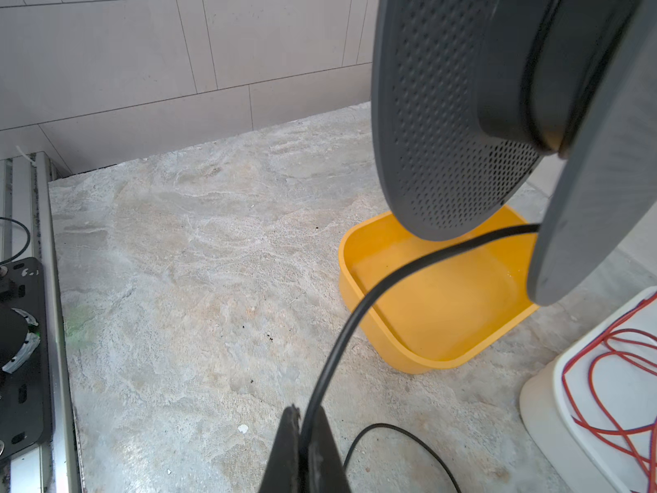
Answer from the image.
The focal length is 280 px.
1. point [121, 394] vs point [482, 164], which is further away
point [121, 394]
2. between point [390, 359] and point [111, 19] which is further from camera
point [111, 19]
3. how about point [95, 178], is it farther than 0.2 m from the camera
yes
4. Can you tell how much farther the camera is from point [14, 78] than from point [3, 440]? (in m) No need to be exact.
0.15
